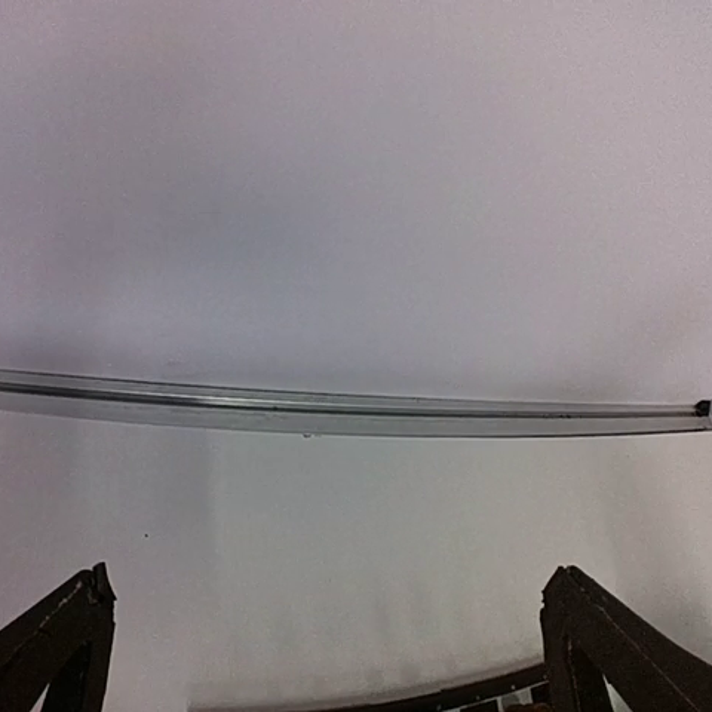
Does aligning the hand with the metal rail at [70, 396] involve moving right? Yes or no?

no

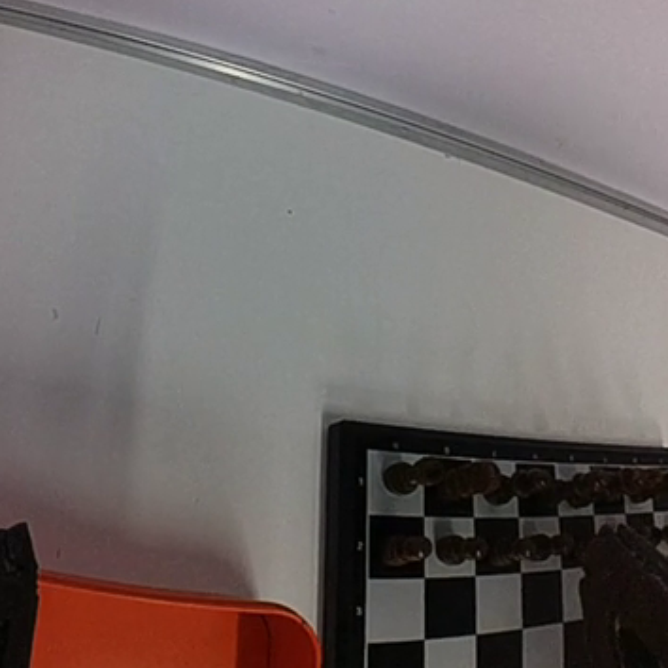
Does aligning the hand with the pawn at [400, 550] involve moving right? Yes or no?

yes

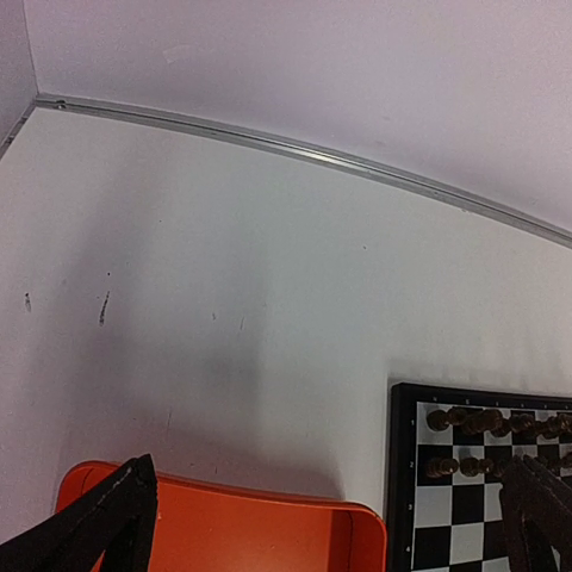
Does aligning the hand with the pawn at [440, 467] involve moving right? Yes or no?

yes

